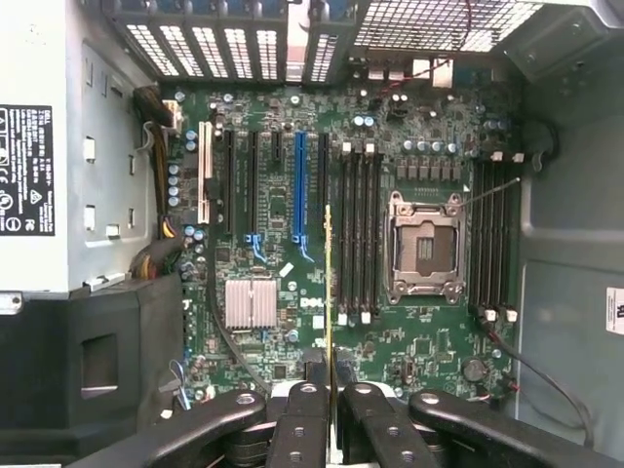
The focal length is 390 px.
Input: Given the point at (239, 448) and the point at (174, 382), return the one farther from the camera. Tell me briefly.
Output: That would be the point at (174, 382).
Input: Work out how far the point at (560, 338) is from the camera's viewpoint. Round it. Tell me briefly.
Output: Somewhere near 31cm.
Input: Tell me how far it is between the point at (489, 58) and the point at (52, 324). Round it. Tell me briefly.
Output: Straight line: 37cm.
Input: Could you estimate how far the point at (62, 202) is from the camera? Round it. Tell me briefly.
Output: Looks like 19cm.
